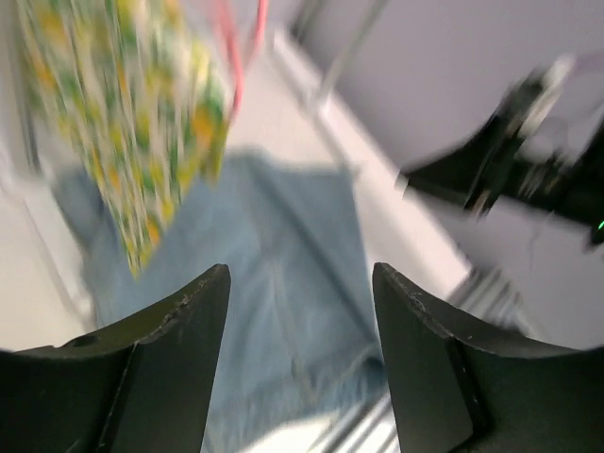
Input: Now determine: point x=236, y=329 or point x=407, y=177, which is farther from the camera?
A) point x=236, y=329
B) point x=407, y=177
Output: A
Input: Could you estimate how far point x=512, y=227 is from the camera?
A) 35.0 centimetres
B) 73.2 centimetres
Output: B
Input: please estimate depth for point x=200, y=294
A) 5.3 centimetres
B) 11.0 centimetres
Output: B
Input: Okay, point x=401, y=382 versus point x=492, y=338: which one's closer to the camera?
A) point x=401, y=382
B) point x=492, y=338
Output: B
Input: how far is point x=512, y=227 from point x=200, y=294 in real life
A) 48.6 centimetres
B) 77.4 centimetres
Output: B
